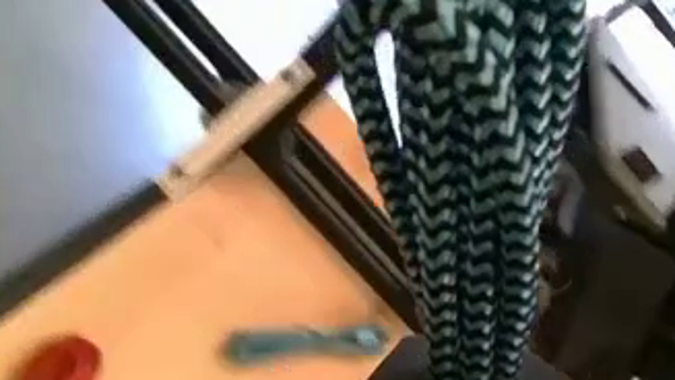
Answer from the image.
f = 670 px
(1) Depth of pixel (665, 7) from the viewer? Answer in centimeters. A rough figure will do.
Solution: about 325cm
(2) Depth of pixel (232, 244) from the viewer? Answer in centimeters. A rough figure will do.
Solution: about 54cm
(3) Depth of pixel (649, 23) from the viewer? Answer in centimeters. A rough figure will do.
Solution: about 328cm
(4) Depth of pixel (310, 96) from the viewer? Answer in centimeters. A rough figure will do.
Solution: about 57cm
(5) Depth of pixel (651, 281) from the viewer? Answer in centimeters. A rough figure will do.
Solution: about 16cm
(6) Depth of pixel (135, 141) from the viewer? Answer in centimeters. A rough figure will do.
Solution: about 163cm
